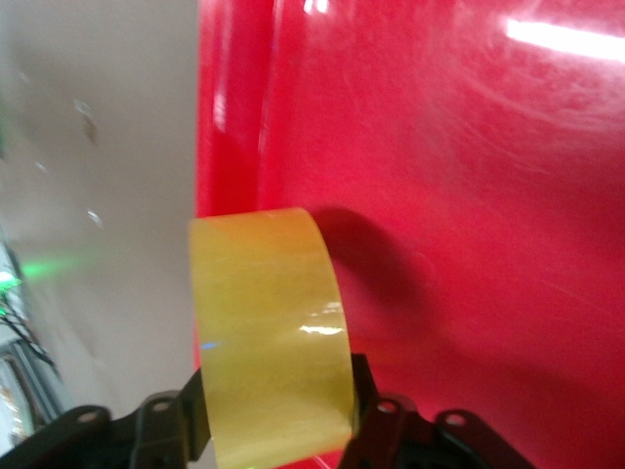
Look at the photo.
* **the surface at (154,260) depth value:** 37cm
* **depth reading for the tray floor near (469,194):** 15cm
* **nearer to lens (the surface at (421,319) / the tape near (269,322)):** The tape near (269,322)
* **the surface at (446,215) observed depth:** 15cm
* **which farther the surface at (284,311) or the surface at (469,141):** The surface at (469,141)
* **spatial distance the tray floor near (469,194) to the surface at (83,97):** 40cm
* **distance from the tape near (269,322) to the surface at (469,141):** 10cm
* **Euclidean distance the surface at (446,215) to the surface at (284,311):** 8cm
